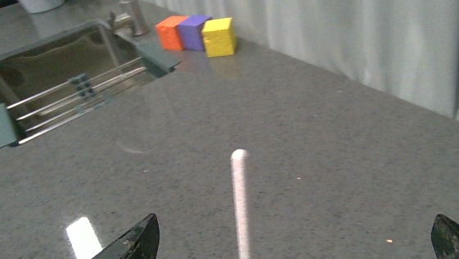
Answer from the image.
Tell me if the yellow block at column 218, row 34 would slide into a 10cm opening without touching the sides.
yes
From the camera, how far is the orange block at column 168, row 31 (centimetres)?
78.6
